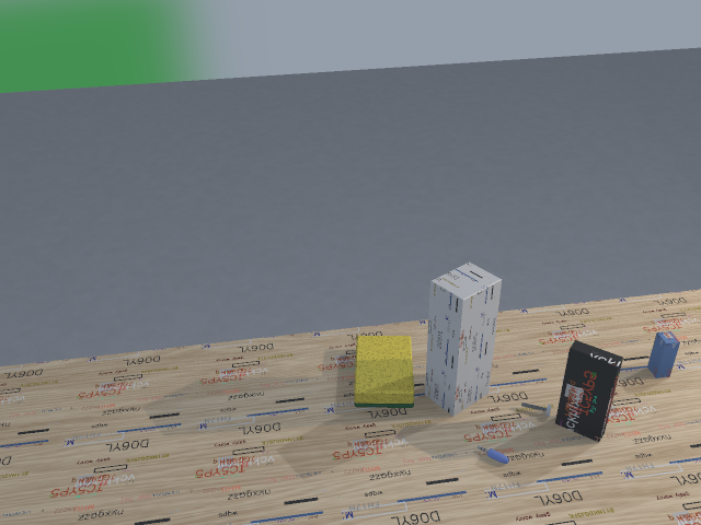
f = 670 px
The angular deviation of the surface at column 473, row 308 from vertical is 0 degrees.
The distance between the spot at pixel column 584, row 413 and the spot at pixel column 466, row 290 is 20.0 centimetres.
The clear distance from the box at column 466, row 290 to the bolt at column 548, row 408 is 4.3 centimetres.
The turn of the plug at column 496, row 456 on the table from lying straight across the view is 36 degrees.
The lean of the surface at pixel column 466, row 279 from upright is 90 degrees.
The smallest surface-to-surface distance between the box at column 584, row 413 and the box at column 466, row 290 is 8.7 centimetres.
